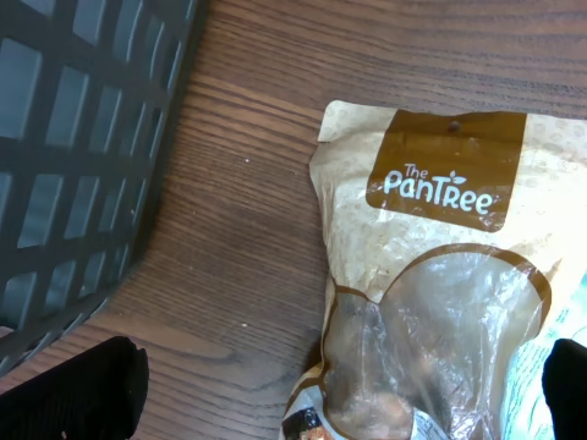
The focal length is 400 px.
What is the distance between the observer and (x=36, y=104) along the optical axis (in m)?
0.125

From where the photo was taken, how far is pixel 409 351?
0.188 meters

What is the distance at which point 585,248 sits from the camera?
17.0 centimetres

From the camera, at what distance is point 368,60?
239mm

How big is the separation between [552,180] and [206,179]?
0.644ft

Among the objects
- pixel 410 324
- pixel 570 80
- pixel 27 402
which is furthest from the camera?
pixel 570 80

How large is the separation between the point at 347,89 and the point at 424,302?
13.6cm

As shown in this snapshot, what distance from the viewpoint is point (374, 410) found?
20.0cm

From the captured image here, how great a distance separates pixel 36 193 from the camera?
5.39 inches

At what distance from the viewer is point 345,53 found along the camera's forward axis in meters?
0.241

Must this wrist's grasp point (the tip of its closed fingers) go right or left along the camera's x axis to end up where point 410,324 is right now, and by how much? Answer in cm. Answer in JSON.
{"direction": "right", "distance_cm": 4.8}

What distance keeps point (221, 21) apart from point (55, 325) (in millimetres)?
194

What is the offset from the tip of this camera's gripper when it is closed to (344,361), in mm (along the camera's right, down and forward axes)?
(18, 40, 111)

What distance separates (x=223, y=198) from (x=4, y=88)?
0.497 feet

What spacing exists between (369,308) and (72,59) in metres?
0.158

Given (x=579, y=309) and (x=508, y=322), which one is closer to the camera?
(x=508, y=322)

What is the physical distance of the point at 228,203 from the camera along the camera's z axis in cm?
25.9

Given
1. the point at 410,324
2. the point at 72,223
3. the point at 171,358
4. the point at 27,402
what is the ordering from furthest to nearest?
the point at 171,358 → the point at 410,324 → the point at 72,223 → the point at 27,402

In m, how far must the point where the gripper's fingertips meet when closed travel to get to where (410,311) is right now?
0.106

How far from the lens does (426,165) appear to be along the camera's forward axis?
198 millimetres

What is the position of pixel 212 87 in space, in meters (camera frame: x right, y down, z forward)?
(-0.050, -0.084, 0.256)

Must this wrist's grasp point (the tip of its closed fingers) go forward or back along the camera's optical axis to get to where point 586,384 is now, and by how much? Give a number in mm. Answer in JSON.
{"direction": "back", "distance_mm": 22}

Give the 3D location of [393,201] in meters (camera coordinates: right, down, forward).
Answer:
(0.052, -0.010, 0.203)

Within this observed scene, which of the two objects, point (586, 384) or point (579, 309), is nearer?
point (586, 384)

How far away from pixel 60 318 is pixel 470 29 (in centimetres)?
26.2

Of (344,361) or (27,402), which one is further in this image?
(344,361)

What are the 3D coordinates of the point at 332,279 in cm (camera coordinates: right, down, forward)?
(2.1, 3.2, 21.5)
